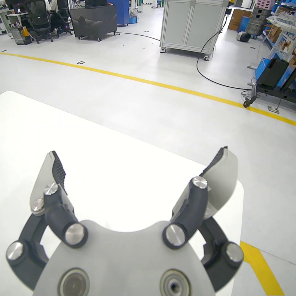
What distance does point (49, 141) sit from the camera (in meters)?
0.376

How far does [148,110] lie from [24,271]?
4.751 ft

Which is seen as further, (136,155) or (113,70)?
(113,70)

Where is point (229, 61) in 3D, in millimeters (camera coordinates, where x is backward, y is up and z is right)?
(-2455, 1589, 1503)

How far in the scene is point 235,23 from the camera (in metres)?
4.146

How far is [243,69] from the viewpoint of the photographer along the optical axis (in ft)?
7.539

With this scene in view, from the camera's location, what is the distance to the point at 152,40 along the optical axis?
113.04 inches

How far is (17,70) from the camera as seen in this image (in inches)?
68.15

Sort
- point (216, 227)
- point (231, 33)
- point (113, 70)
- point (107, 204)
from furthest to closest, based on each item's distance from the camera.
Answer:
1. point (231, 33)
2. point (113, 70)
3. point (107, 204)
4. point (216, 227)

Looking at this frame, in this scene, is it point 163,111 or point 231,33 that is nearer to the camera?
point 163,111

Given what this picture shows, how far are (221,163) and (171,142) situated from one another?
44.37 inches

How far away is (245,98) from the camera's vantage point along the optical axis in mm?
1634

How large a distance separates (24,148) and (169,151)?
0.965 metres

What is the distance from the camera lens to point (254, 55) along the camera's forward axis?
9.331 feet

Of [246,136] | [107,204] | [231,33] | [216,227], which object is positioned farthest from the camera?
[231,33]

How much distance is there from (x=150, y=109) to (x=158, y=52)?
1736 millimetres

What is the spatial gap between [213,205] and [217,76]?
97.30 inches

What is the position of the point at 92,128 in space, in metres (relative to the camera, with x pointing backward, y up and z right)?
(-0.420, 0.064, -0.183)

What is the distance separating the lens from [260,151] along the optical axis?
4.035 feet

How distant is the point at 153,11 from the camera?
4.952 m

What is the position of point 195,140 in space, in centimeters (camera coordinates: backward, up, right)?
(-123.5, 6.6, 41.6)

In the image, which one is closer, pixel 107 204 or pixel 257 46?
pixel 107 204

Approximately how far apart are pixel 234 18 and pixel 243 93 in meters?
4.446
